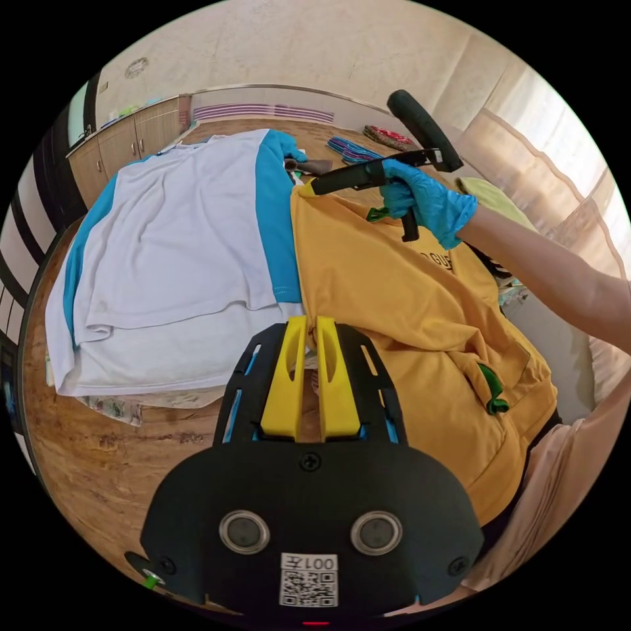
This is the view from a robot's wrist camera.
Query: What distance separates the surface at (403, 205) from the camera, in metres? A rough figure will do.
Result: The depth is 0.20 metres.
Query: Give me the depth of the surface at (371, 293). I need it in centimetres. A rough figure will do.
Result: I'd say 21 centimetres.
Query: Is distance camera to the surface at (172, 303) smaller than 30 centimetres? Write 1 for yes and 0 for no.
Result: 1
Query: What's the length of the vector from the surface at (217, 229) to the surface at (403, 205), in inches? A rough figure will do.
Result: approx 10 inches
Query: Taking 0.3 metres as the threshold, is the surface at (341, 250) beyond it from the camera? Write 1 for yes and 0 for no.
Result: 0
